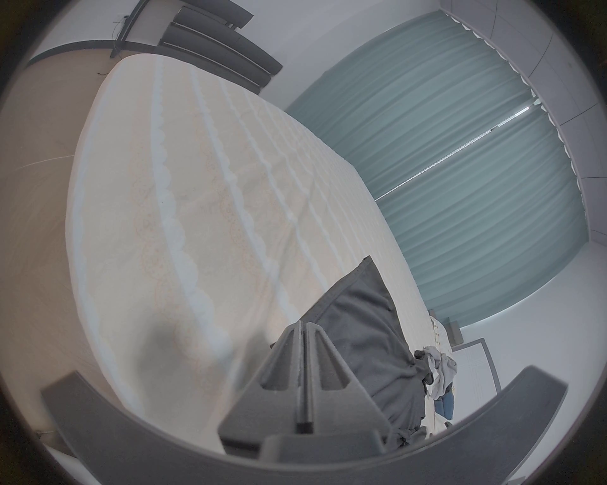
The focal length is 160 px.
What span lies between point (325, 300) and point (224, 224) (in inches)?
5.71

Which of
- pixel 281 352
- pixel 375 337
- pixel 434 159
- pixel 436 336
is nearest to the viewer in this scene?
pixel 281 352

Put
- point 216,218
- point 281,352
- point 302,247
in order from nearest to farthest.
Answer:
1. point 281,352
2. point 216,218
3. point 302,247

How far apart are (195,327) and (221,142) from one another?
0.21 m

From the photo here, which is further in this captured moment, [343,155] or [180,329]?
[343,155]

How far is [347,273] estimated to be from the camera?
0.28 meters

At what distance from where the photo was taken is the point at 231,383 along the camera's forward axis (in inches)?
3.39

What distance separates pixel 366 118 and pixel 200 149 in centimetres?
184.8

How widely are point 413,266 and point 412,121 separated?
4.682 feet

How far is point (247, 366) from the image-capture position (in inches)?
3.96

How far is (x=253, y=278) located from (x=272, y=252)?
0.04 meters

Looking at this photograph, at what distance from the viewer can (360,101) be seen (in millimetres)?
1338

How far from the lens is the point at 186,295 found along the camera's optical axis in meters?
0.10

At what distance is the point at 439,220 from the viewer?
1229 mm

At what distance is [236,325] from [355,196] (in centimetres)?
65.9

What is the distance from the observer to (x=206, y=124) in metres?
0.17

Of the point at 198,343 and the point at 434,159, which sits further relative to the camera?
the point at 434,159

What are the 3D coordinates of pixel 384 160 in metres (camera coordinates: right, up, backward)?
(0.795, 0.788, -1.388)

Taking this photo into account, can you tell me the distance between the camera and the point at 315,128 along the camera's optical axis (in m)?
1.68

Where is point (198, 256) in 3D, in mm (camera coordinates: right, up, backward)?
(-80, -11, -113)

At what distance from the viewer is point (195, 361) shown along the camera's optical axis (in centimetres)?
7.9

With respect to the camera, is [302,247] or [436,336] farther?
[436,336]

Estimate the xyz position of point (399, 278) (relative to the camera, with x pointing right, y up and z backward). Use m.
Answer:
(0.419, -0.160, -0.635)
